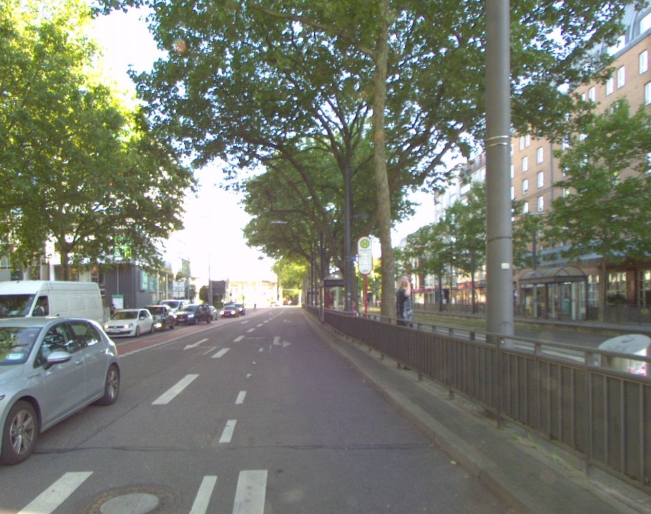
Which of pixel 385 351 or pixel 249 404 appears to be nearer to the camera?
pixel 249 404

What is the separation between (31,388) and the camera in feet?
15.1

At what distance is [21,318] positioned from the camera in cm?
1246

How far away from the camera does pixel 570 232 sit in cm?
2619

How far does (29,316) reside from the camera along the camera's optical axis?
1257cm

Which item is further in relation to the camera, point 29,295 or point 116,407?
point 29,295

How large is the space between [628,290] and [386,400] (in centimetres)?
4426

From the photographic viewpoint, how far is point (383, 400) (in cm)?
725

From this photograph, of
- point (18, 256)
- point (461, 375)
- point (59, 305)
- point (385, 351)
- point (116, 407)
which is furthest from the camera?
point (18, 256)

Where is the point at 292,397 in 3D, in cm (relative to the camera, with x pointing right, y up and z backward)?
(-62, -246, -793)

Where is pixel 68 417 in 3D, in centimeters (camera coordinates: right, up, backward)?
(-317, -195, -518)

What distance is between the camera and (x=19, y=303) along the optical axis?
13634 millimetres

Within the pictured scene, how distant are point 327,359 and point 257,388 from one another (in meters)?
4.32

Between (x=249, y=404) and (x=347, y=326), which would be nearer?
(x=249, y=404)

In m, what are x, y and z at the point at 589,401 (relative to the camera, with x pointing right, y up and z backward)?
(1.88, -1.07, -3.59)

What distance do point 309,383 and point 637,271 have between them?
42.2m

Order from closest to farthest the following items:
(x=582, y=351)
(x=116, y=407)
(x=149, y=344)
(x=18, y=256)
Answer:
(x=116, y=407)
(x=582, y=351)
(x=149, y=344)
(x=18, y=256)

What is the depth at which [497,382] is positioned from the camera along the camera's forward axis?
5.08 meters

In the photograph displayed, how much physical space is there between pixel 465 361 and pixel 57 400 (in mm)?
4936

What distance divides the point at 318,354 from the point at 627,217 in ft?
58.9

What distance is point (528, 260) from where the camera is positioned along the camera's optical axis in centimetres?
3996

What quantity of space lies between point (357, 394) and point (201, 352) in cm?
867

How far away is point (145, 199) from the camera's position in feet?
107
